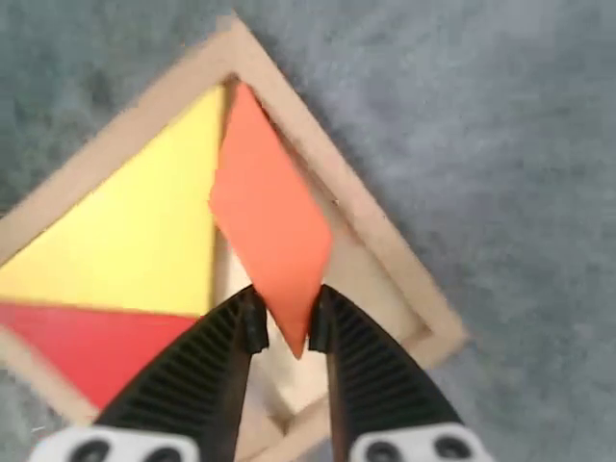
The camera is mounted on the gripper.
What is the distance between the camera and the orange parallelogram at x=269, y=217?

11.7 cm.

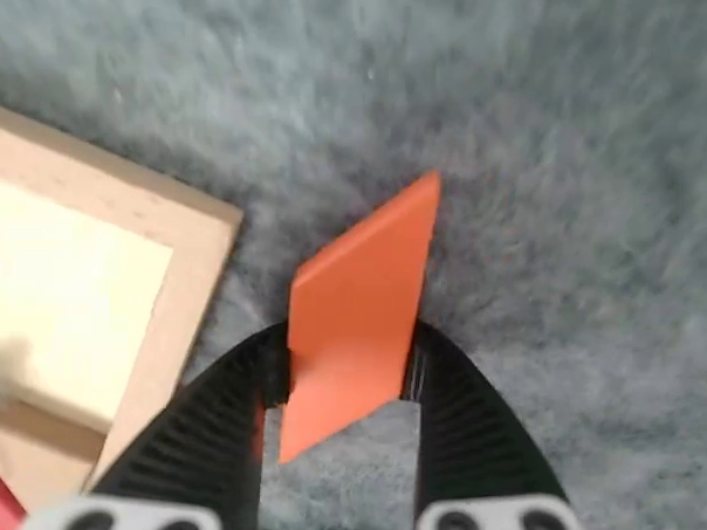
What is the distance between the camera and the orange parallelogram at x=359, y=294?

10.2 cm.

